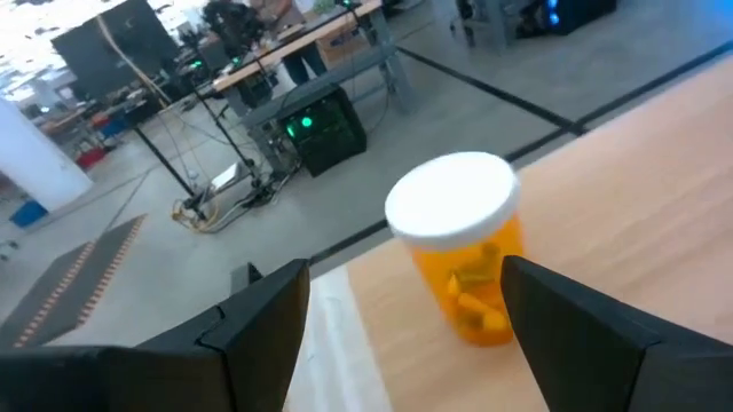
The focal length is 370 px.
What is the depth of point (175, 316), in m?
2.057
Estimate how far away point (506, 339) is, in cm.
14.8
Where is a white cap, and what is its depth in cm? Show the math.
Pixel: (451, 204)
Edge pixels: (390, 225), (515, 177)
Apparent size = √((515 - 390)² + (225 - 177)²) = 134 px
True size ≈ 4.8 cm
Distance = focal length · true size / apparent size = 370 · 4.8 / 134 = 13.3 cm
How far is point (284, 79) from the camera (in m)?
2.916
